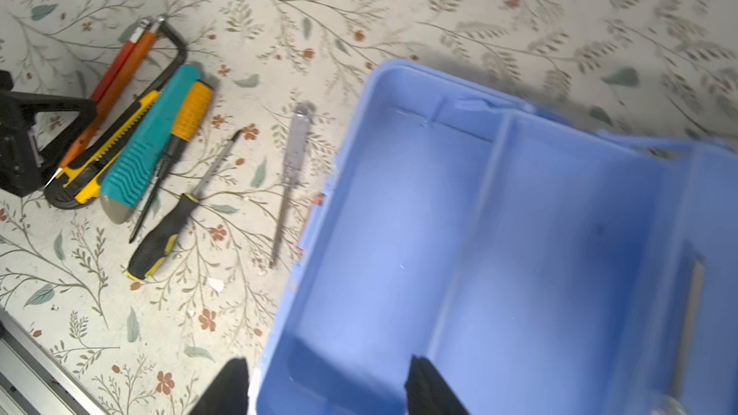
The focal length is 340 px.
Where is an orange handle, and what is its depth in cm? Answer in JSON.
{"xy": [149, 37], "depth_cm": 35.7}
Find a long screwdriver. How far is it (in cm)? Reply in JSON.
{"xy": [149, 255], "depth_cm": 30.6}
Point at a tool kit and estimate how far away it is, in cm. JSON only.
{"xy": [607, 285], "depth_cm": 21.3}
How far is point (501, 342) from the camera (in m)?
0.214
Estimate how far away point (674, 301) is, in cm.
18.1
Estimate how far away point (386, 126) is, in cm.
32.3
